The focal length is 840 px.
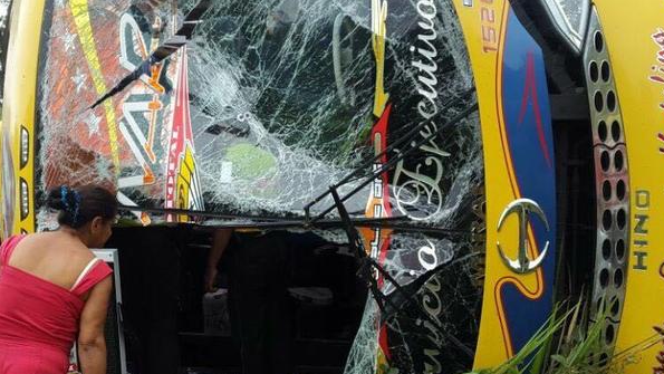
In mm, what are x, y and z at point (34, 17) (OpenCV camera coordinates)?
(-1260, -718, 3494)

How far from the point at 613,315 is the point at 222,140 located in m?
1.66

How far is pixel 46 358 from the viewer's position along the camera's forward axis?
2.81m

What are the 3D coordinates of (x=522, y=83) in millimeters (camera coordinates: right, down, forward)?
(716, -390, 3210)

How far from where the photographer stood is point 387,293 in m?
3.13

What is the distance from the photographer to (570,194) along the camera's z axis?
3.57 meters

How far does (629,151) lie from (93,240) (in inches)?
80.4

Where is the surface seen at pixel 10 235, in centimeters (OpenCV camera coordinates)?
(-138, 21, 352)

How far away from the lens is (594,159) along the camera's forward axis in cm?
338

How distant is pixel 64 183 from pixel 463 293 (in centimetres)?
161

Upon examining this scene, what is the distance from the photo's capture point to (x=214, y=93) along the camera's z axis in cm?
336

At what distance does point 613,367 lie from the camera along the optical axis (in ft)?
10.7

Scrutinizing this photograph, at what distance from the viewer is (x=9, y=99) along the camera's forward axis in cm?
351

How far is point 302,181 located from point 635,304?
1.36 meters

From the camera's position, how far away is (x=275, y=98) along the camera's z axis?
3374 millimetres

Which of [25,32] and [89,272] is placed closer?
[89,272]

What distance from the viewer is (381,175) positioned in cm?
322

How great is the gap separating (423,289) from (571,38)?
3.76 feet

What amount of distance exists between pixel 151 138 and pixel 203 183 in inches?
11.0
